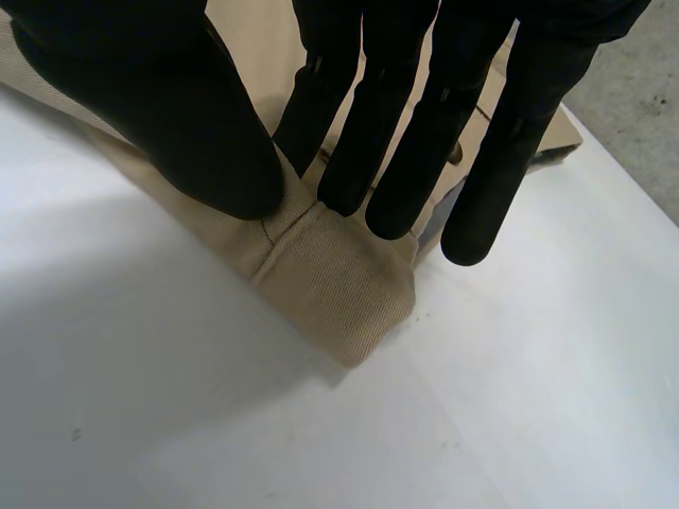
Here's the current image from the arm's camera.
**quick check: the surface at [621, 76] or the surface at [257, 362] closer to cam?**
surface at [257, 362]

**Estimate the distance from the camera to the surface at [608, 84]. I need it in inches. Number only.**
20.7

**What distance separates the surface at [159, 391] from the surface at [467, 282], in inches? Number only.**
6.2

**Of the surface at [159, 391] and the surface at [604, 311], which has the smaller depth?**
surface at [159, 391]

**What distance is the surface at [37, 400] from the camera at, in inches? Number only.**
4.4

